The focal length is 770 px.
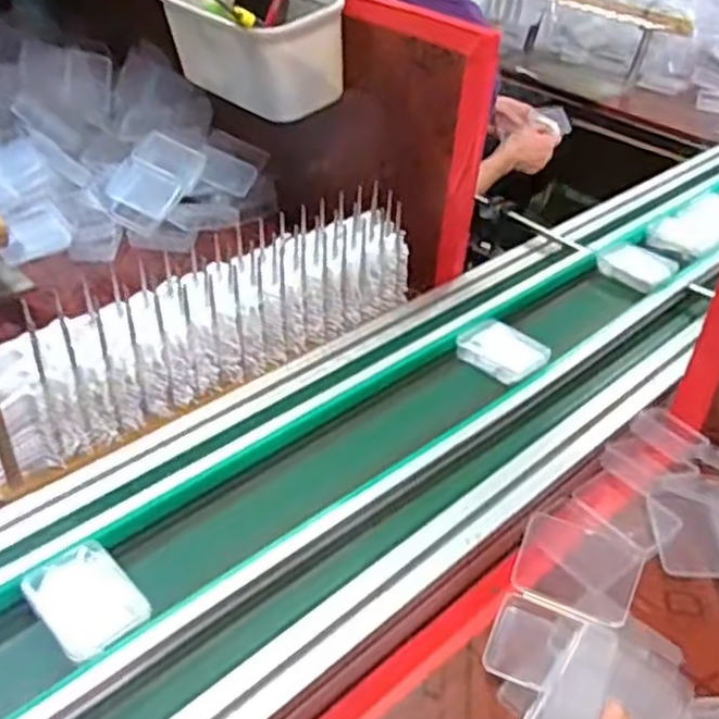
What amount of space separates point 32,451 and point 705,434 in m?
0.64

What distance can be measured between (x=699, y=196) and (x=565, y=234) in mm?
238

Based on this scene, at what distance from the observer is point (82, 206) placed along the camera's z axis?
1.04m

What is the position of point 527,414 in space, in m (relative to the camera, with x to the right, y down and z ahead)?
(0.160, 0.053, 0.734)

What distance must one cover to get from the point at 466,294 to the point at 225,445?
367 millimetres

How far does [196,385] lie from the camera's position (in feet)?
2.52

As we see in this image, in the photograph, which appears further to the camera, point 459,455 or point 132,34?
point 132,34

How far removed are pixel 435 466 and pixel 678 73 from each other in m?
1.28

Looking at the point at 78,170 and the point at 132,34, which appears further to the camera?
the point at 132,34

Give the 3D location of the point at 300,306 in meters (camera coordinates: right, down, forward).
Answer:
(-0.061, -0.056, 0.816)

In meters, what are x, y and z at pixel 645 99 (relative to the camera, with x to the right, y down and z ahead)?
(0.568, -0.516, 1.528)

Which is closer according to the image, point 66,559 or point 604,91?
point 66,559

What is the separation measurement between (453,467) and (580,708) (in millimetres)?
215

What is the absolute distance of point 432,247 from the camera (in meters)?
0.92

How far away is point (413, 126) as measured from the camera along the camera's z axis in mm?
899

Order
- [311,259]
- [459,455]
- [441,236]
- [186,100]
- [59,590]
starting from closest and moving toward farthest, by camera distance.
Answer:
1. [59,590]
2. [459,455]
3. [311,259]
4. [441,236]
5. [186,100]

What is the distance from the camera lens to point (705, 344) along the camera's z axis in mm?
733

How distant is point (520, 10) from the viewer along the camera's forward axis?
5.272 ft

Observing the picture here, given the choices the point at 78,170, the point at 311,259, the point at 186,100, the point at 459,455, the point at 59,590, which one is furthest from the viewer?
the point at 186,100

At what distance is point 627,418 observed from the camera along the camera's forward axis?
0.74 metres

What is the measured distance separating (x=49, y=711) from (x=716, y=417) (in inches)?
24.79

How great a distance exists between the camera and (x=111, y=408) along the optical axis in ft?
2.33

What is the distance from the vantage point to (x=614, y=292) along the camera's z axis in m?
0.95
